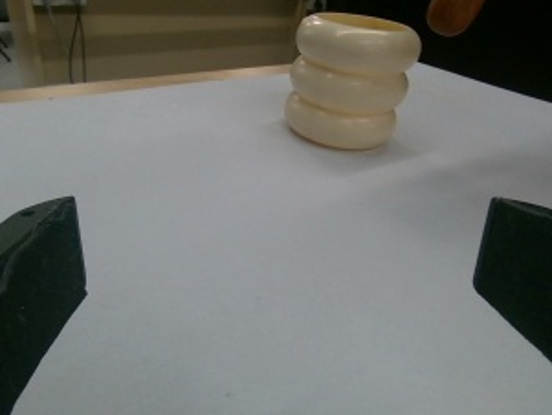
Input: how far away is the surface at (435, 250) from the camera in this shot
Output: Close to 25.6 centimeters.
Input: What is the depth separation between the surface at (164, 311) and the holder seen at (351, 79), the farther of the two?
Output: by 14.3 centimeters
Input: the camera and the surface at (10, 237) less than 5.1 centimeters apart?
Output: no
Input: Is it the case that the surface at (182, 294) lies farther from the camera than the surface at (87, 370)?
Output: yes
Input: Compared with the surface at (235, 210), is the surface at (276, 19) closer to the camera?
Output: no
